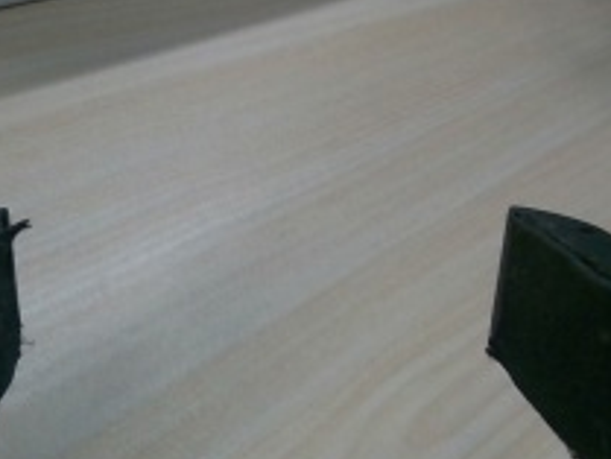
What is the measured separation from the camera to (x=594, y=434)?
8.3 centimetres

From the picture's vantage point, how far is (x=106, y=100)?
17.8 centimetres

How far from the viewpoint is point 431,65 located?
26.4 cm

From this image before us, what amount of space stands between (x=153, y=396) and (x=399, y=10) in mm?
202

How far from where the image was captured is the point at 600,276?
0.08m

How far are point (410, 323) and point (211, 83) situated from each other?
9.6 centimetres

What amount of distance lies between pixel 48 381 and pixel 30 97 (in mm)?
81

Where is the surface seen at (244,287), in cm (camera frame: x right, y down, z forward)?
(-1.7, 1.5, 16.8)

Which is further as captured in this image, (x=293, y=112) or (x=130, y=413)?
(x=293, y=112)

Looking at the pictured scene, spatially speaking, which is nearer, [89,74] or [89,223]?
[89,223]

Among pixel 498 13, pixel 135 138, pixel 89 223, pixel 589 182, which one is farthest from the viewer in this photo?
pixel 498 13

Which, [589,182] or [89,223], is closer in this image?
[89,223]

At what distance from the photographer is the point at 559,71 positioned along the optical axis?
0.31m

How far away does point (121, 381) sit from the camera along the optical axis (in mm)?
140

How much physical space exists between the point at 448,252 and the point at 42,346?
0.13 metres

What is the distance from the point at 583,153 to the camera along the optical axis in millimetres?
279

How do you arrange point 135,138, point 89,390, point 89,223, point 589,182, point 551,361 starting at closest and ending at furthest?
point 551,361 → point 89,390 → point 89,223 → point 135,138 → point 589,182

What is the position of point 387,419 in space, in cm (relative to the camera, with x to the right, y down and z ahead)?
(2.0, 4.8, 16.8)

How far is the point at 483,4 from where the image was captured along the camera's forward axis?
312mm

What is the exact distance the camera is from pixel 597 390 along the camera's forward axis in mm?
83

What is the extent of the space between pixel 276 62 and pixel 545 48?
0.16 metres

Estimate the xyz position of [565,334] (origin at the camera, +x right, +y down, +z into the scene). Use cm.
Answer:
(3.2, 1.3, 8.7)
